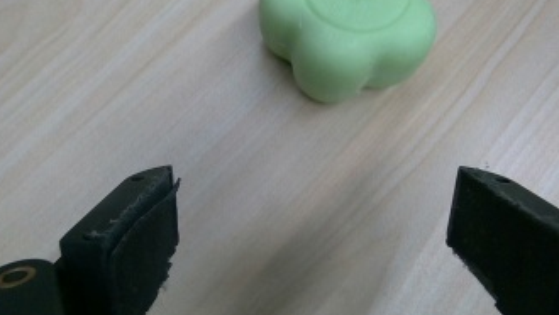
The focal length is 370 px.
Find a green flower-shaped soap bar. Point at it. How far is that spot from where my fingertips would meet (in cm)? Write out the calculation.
Where the fingertips would meet: pixel (312, 188), depth ≈ 11.4 cm
Green flower-shaped soap bar: pixel (348, 11), depth ≈ 12.3 cm
Forward = object depth − fingertip depth = 12.3 − 11.4 = 0.9 cm
Right of the fingertips ≈ 1.3 cm
Down from the fingertips ≈ -5.9 cm
Distance = √(forward² + right² + down²) = √(0.9² + 1.3² + (-5.9)²) = 6.1 cm
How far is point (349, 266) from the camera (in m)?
0.140
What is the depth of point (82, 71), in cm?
15.5
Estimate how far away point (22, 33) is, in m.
0.158
